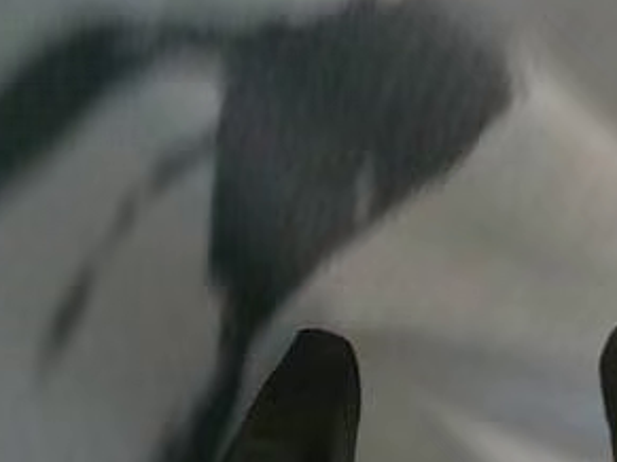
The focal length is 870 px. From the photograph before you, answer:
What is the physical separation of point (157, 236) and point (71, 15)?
24mm

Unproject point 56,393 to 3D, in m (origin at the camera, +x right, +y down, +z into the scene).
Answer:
(-0.024, 0.016, 0.085)

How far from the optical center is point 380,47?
9.2 cm

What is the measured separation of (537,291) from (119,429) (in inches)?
2.10

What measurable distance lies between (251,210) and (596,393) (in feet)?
0.185

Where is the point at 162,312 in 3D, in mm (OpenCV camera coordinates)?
(-15, 9, 94)

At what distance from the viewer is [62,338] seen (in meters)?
0.087

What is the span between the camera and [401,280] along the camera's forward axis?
10.3cm

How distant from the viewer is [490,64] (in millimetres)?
94

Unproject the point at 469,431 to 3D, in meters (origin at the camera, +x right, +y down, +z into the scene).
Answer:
(0.022, 0.027, 0.115)

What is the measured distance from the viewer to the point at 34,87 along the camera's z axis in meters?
0.088

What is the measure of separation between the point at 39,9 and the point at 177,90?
0.58 inches

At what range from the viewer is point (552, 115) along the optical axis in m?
0.100

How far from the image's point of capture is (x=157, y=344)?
0.093 metres

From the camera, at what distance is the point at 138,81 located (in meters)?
0.091

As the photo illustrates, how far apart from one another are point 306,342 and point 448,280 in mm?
22

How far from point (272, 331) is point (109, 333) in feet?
0.061

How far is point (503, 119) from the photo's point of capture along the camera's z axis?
98 millimetres
